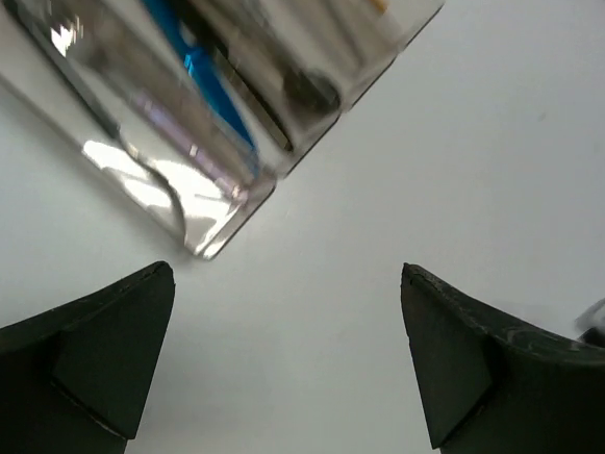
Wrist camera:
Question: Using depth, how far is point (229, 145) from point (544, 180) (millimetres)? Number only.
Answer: 393

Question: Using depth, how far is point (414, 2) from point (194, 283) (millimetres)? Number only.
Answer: 367

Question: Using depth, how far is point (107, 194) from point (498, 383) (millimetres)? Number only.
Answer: 293

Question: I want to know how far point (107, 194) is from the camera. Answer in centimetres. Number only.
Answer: 30.0

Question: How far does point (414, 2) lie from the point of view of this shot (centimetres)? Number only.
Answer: 43.2

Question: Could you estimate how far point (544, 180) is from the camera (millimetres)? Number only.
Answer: 499

